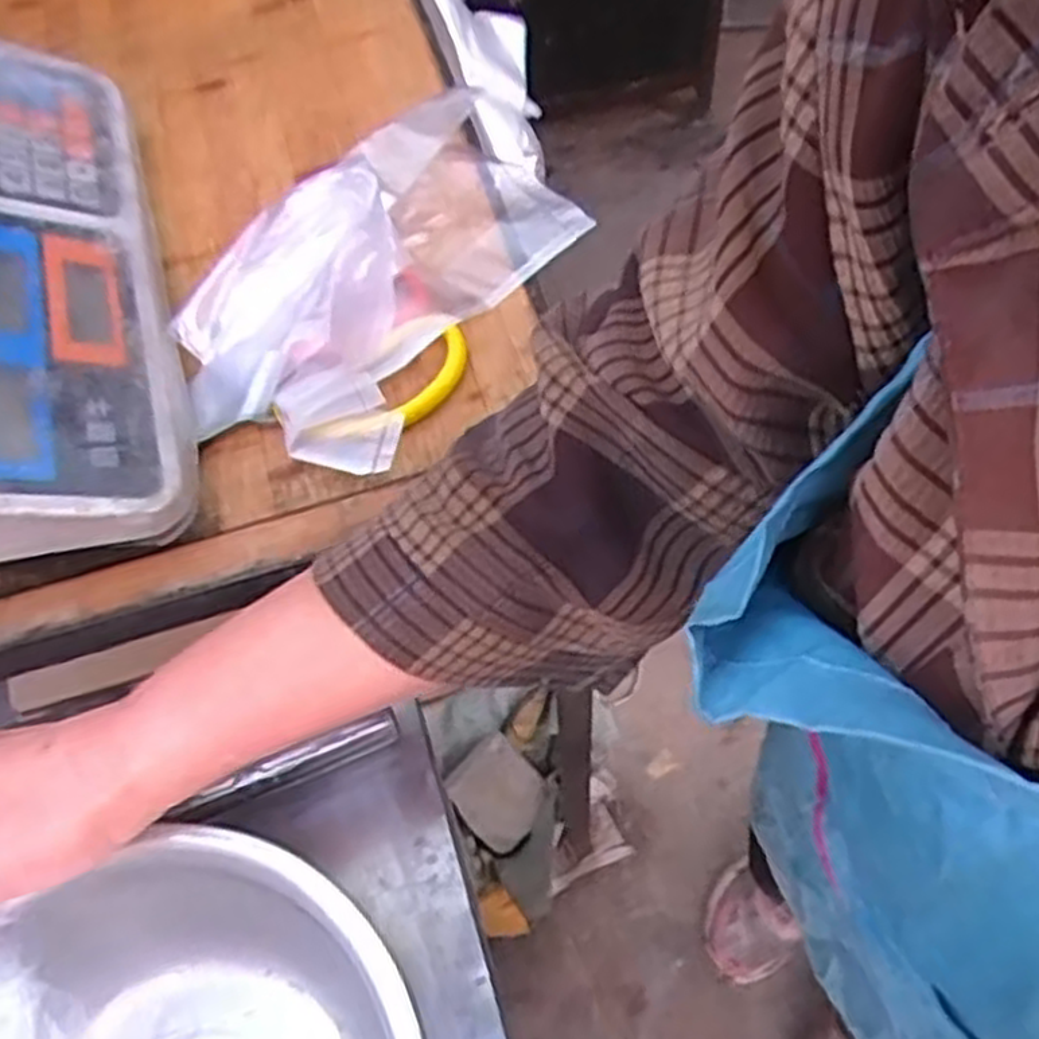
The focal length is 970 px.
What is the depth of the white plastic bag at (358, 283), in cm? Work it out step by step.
Edges: (490, 97), (199, 439)
Actual size ≈ 22.2 cm
Apparent size = √((490 − 199)² + (439 − 97)²) = 449 px
Depth = focal length × actual size / apparent size = 970 × 22.2 / 449 = 48.0 cm
